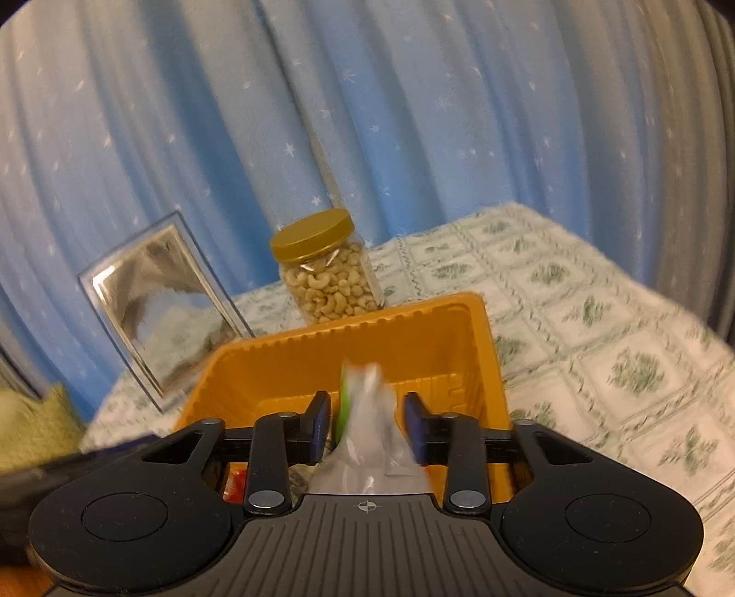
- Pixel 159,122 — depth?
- Approximately 0.506m
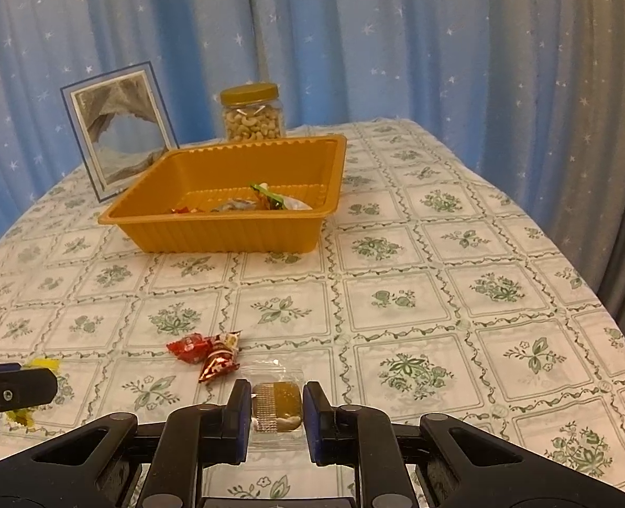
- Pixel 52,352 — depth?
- Approximately 0.315m
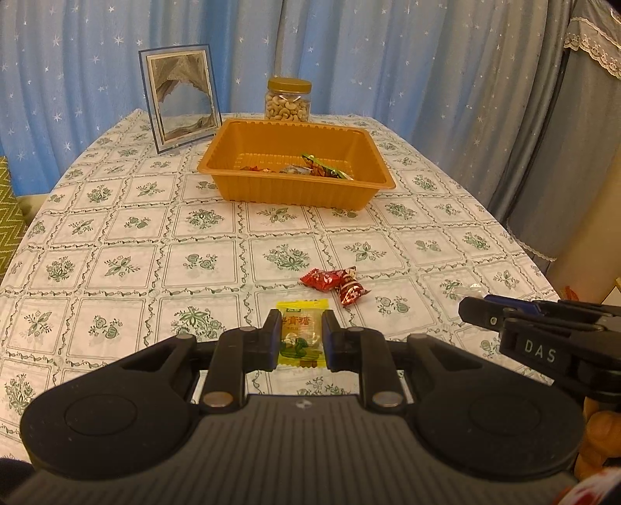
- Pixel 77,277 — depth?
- Approximately 0.273m
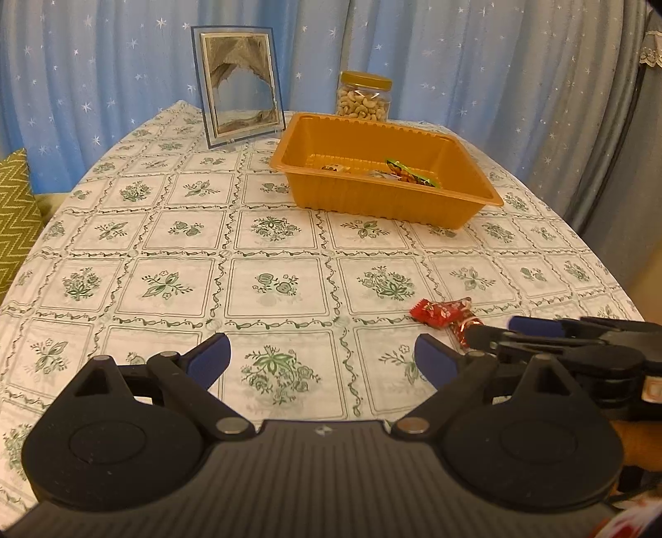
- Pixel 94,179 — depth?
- Approximately 0.381m
